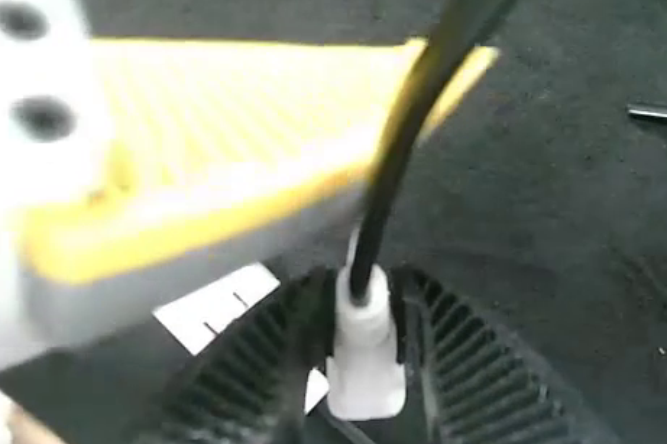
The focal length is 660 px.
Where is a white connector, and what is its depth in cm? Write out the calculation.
Pixel: (366, 378)
Endpoints: (333, 343), (397, 343)
Apparent span = 397 - 333 = 64 px
Real span: about 1.2 cm
Distance = focal length * real span / apparent span = 660 * 1.2 / 64 = 12.4 cm
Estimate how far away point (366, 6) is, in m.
0.225
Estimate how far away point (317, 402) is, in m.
0.203
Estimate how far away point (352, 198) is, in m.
0.079
